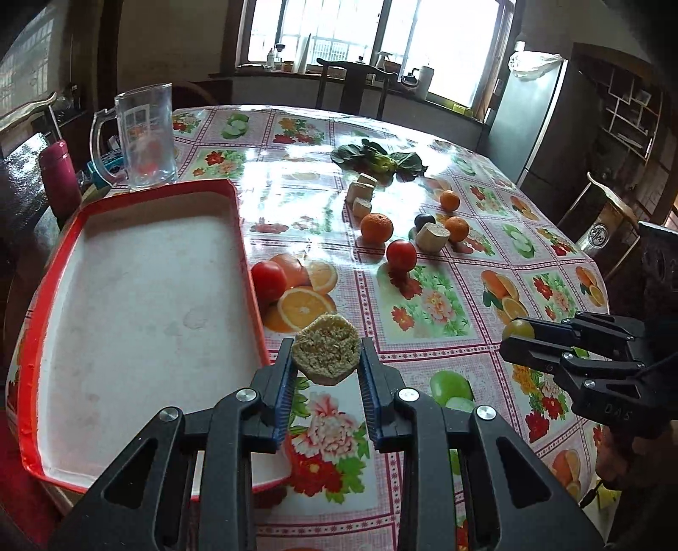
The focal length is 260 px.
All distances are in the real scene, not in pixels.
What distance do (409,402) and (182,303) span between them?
18.6 centimetres

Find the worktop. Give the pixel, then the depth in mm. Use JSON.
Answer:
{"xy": [424, 297], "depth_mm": 243}

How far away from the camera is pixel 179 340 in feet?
0.55

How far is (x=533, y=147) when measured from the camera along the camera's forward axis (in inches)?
39.92

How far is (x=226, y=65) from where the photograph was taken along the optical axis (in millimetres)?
1105

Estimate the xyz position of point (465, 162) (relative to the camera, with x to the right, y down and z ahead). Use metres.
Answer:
(0.337, -0.280, 0.522)

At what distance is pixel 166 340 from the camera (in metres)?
0.17

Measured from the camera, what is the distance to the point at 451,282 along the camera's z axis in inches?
10.47

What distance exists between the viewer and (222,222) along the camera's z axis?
26.4 cm

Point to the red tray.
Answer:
(237, 239)

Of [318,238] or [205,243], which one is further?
[318,238]

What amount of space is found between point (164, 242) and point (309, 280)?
157 mm

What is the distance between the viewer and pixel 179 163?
350mm

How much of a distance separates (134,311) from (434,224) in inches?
12.81

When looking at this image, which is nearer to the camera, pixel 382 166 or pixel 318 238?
pixel 318 238

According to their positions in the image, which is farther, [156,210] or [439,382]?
[156,210]

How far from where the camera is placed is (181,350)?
0.536 ft

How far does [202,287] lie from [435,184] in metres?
0.42

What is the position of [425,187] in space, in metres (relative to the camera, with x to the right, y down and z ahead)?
(0.176, -0.160, 0.419)
